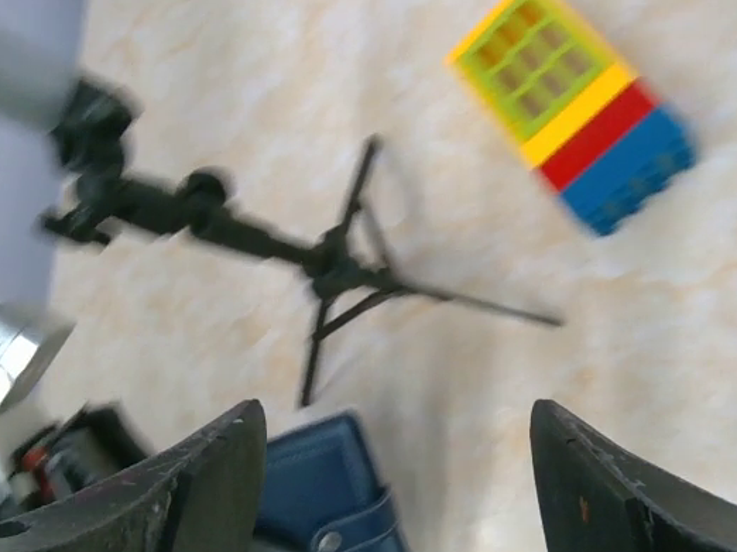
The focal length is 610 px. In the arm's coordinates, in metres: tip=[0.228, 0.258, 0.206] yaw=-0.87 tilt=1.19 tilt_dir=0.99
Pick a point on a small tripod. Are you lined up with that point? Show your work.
Small tripod: at (137, 201)
Going straight down, the gripper lands at: (629, 442)
Error right in the image ≈ -0.119 m
Error up in the image ≈ 0.084 m
Image right, in the arm's axes = (cos(yaw), sin(yaw)) = (cos(-0.87), sin(-0.87)) = (0.645, -0.764)
Image up, in the arm's axes = (-sin(yaw), cos(yaw)) = (0.764, 0.645)
Move = error right × image right + error up × image up = -0.119 × (0.645, -0.764) + 0.084 × (0.764, 0.645) = (-0.013, 0.145) m
Goal = tip + move = (0.228, 0.258) + (-0.013, 0.145) = (0.215, 0.403) m
Length of the move = √((-0.013)² + 0.145²) = 0.146 m
Lined up (within 0.02 m)? 0.146 ≥ 0.02, so no
